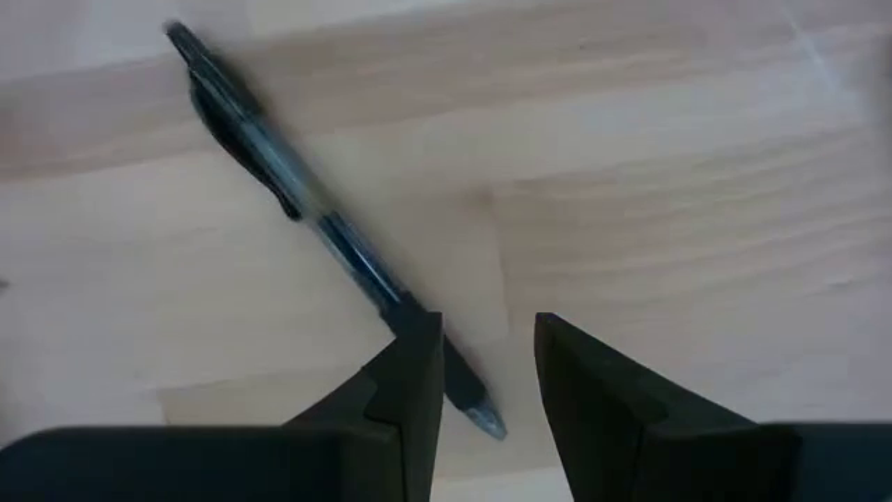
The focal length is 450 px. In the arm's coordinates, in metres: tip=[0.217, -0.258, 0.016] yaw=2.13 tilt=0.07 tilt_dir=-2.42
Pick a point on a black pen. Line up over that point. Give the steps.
Black pen: pixel (225, 102)
Going straight down, the gripper lands at: (484, 290)
Error right in the picture ≈ -0.070 m
Error up in the picture ≈ 0.056 m
Picture right, in the arm's axes = (cos(yaw), sin(yaw)) = (cos(2.13), sin(2.13)) = (-0.531, 0.848)
Picture up, in the arm's axes = (-sin(yaw), cos(yaw)) = (-0.848, -0.531)
Move = error right * picture right + error up * picture up = -0.070 * (-0.531, 0.848) + 0.056 * (-0.848, -0.531) = (-0.010, -0.089) m
Target = tip + move = (0.217, -0.258) + (-0.010, -0.089) = (0.207, -0.347) m
Distance to move = sqrt((-0.010)^2 + (-0.089)^2) = 0.090 m
Lined up before moving (within 0.02 m)? 0.090 >= 0.02, so no
